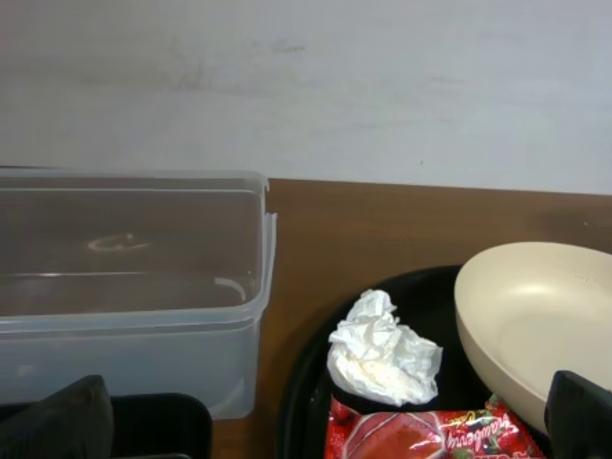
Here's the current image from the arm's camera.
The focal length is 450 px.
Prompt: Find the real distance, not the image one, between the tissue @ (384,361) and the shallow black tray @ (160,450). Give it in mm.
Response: Approx. 145 mm.

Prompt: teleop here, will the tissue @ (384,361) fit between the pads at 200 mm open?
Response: Yes.

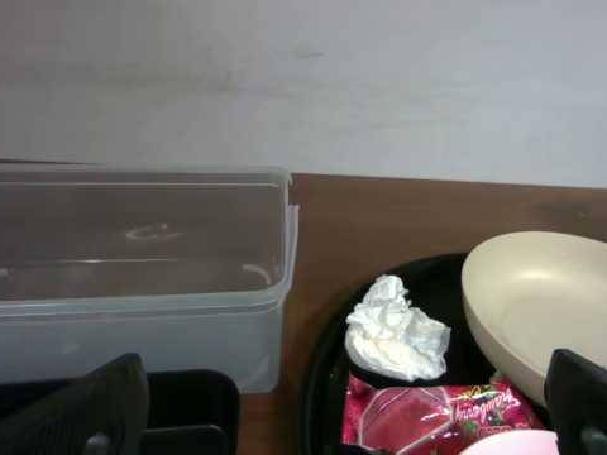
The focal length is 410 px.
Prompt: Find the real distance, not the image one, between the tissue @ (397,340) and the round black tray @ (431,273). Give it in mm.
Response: Approx. 129 mm.

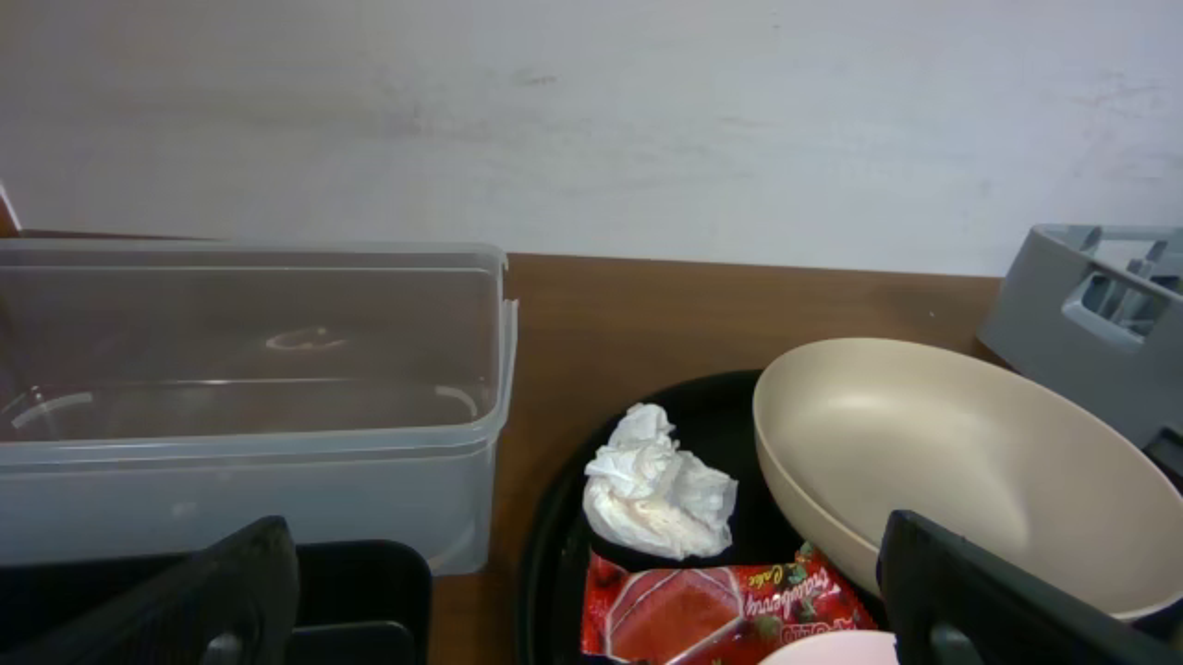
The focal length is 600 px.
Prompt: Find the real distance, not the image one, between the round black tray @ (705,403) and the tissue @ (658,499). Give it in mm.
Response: Approx. 124 mm.

